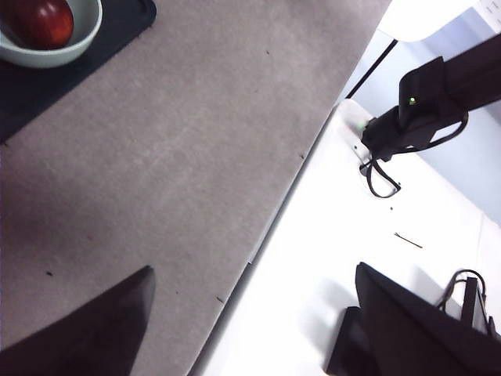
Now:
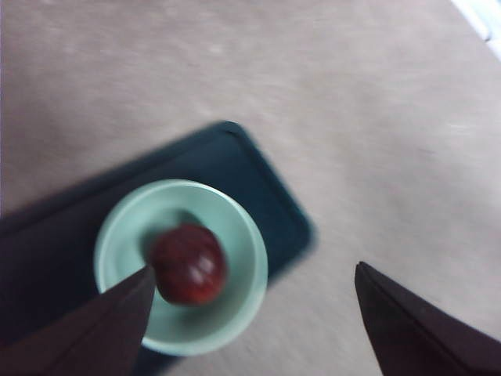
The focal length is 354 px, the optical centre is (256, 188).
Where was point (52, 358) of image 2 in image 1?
on the gripper
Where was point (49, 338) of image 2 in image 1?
on the gripper
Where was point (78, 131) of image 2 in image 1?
out of view
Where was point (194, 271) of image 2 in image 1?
[41, 8]
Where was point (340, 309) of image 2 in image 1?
[194, 64]
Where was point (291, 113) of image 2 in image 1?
out of view
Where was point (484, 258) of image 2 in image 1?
[308, 25]
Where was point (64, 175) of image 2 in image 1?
out of view
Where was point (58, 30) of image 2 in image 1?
out of view
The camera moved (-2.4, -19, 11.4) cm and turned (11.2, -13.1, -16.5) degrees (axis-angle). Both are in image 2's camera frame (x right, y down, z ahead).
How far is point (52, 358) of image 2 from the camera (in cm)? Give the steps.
Same point in image 1: it moves with the camera, so can't triangulate
Depth ≈ 7.2 cm
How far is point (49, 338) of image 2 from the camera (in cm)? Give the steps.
Same point in image 1: it moves with the camera, so can't triangulate
Depth ≈ 7.9 cm
